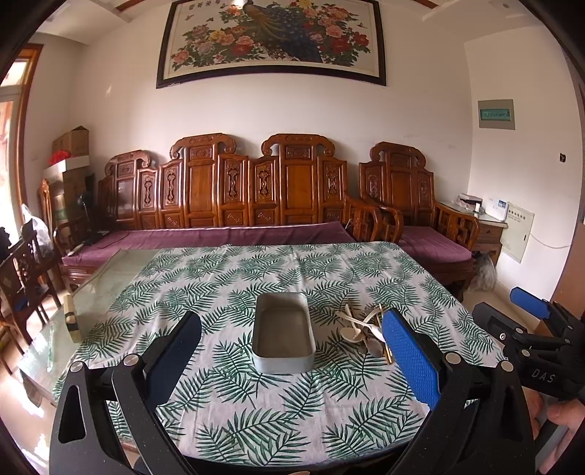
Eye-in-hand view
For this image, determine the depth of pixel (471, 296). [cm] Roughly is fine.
133 centimeters from the camera.
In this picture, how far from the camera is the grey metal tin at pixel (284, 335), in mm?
About 493 millimeters.
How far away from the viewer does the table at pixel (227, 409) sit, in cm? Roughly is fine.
Maybe 31 centimeters.
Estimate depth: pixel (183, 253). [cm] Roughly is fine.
Depth: 87 centimeters.
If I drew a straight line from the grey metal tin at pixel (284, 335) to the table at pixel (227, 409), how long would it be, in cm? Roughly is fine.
Straight line: 22 centimeters.
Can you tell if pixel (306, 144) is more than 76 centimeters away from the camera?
Yes.
